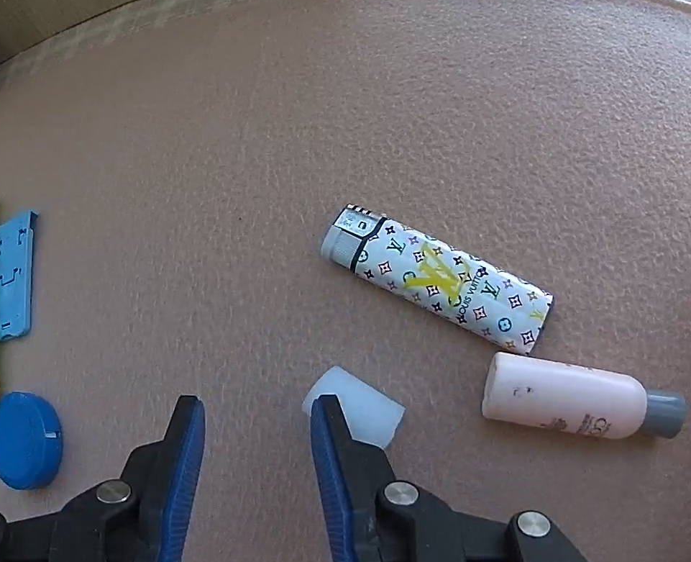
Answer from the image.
**Depth to point (397,57), please. Give it in centimeters. A rough figure will do.**
19 centimeters

**What's the range from the camera to the pink plastic bottle located at (569,396) (centimeters)? A rough figure will do.**
12 centimeters

**From the camera's point of view, which is nearer: point (173,53) or point (97,464)?**
Point (97,464)

**Point (355,165): more than 10 centimeters from the lens or not? (yes/no)**
Yes

**The small translucent white cap located at (362,407) is how far from the camera (centimeters)? A rough figure will do.**
14 centimeters

**what is distance of point (388,64) to the camera
Give it in centimeters. A rough figure will do.**
19 centimeters

**What is the direct line distance between the pink plastic bottle located at (569,396) and the small translucent white cap located at (362,407) (centimeters)? A rough figure will do.**
7 centimeters

